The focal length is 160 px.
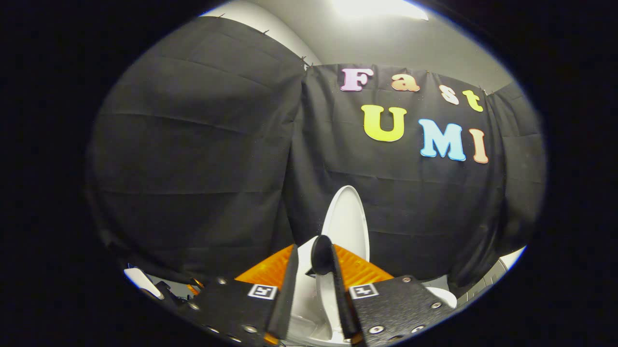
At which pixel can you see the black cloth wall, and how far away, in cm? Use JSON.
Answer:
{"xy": [203, 158], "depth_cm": 56.7}

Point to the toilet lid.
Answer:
(348, 222)

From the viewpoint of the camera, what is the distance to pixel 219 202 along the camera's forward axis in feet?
2.160

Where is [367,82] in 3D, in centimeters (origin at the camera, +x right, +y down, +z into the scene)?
(40.5, -86.9, 95.5)

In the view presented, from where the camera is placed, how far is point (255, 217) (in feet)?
2.838

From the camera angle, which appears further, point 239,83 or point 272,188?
point 272,188

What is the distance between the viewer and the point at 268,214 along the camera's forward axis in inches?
37.44

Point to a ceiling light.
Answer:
(376, 7)

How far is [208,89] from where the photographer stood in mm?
493

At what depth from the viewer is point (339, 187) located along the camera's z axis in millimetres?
1007

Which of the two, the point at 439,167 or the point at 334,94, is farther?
the point at 334,94

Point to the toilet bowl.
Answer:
(309, 325)

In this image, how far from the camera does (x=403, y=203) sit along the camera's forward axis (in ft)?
2.809

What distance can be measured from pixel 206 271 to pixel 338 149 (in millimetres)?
1183

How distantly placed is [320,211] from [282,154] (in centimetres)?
50.6

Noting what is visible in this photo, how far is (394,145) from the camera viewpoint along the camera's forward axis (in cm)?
89.2

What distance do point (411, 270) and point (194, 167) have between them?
151.1 centimetres

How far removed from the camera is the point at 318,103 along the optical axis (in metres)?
1.053

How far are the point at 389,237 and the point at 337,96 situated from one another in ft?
3.956

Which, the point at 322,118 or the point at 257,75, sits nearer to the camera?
the point at 257,75

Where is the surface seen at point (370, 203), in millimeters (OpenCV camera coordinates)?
(342, 170, 932)
